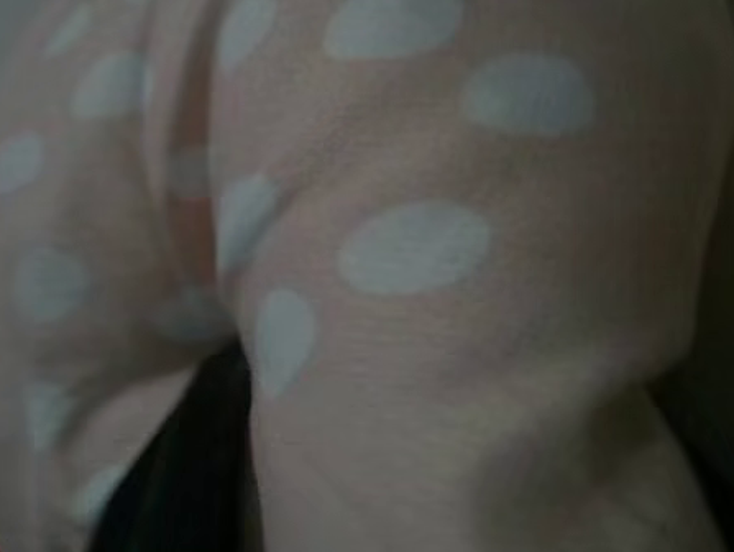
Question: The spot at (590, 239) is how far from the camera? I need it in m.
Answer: about 0.065 m

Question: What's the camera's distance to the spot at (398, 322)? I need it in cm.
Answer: about 6.5 cm

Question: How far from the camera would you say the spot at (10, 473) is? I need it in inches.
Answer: about 4.2 in

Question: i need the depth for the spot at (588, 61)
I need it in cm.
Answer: about 7.0 cm

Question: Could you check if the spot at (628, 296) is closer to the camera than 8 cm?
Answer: yes

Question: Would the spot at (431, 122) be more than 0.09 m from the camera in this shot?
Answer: no

